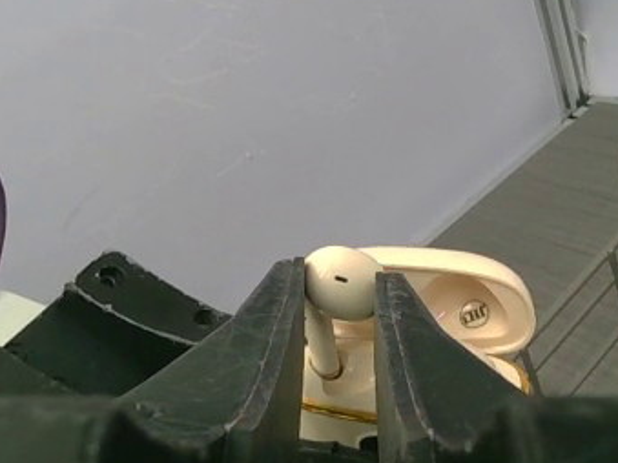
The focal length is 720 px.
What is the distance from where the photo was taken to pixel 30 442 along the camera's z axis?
34 millimetres

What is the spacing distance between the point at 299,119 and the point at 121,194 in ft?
0.63

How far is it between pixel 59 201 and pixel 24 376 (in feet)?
1.51

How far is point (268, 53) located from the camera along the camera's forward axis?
0.68 metres

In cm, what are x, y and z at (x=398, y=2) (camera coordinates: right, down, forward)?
(9.5, -24.2, 74.2)

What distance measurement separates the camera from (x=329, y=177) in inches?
29.69

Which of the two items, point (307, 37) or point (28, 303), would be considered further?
point (307, 37)

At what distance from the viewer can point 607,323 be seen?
57.2 centimetres

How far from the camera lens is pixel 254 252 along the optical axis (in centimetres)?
73.1

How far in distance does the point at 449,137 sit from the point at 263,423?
783 mm

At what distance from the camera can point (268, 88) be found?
2.266ft

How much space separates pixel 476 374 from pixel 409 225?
0.75m

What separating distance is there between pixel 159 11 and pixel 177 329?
476 millimetres

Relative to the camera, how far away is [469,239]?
736 mm

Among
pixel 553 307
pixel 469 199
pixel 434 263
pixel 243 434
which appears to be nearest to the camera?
pixel 243 434

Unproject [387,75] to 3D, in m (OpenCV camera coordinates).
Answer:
(0.085, -0.168, 0.759)

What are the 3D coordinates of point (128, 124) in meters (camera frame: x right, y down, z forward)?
(-0.157, -0.093, 0.630)

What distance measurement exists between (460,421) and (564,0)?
0.88 metres

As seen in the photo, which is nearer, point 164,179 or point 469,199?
point 164,179

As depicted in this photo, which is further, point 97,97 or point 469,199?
point 469,199

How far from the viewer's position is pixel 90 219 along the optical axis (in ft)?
2.08

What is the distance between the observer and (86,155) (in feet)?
2.03

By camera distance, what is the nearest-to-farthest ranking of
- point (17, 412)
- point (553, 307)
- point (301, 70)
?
1. point (17, 412)
2. point (553, 307)
3. point (301, 70)
